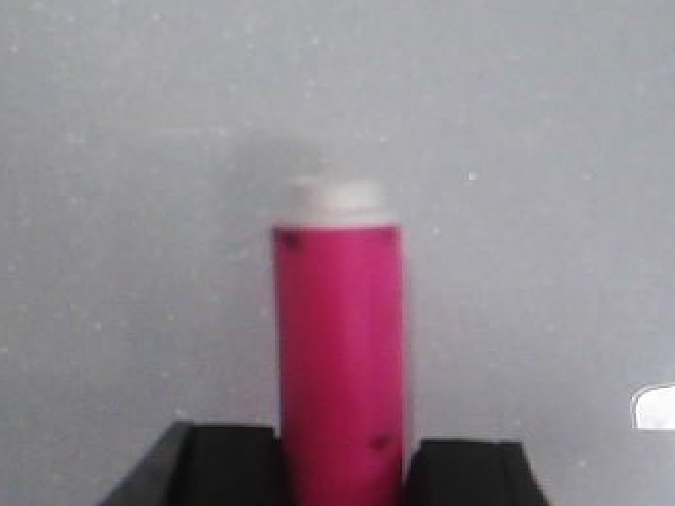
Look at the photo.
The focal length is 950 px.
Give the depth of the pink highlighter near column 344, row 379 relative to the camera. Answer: approx. 10.3 centimeters
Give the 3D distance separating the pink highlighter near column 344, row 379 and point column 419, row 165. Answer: approx. 4.5 centimeters
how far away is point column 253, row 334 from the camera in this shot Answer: approx. 14.0 centimeters
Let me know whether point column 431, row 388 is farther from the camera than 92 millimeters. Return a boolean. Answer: true
